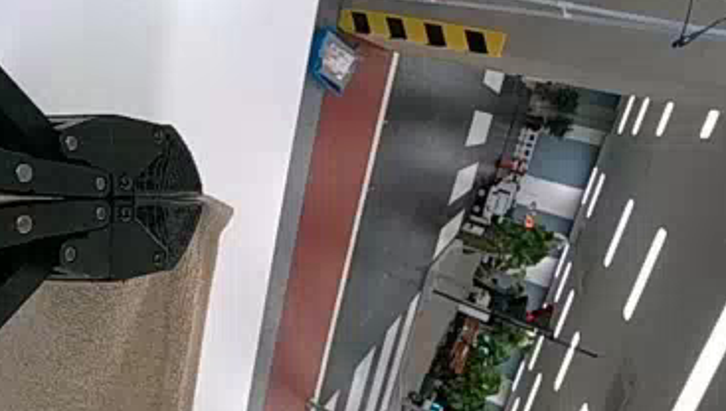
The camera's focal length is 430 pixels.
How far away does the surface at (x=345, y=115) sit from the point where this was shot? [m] 2.557 m
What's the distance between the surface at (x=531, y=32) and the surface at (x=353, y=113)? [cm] 117.6 cm
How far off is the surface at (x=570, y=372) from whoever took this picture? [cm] 779.7 cm
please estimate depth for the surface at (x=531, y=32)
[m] 1.743 m
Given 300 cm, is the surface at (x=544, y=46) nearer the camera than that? Yes
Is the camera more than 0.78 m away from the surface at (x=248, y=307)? No
